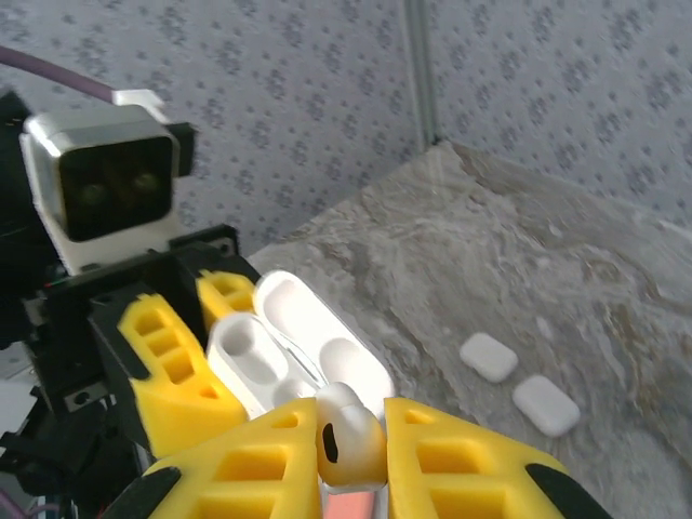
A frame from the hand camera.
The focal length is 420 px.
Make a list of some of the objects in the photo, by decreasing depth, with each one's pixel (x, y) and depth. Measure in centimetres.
white rounded block: [493, 360]; 46.5 cm
white rounded block: [546, 406]; 41.3 cm

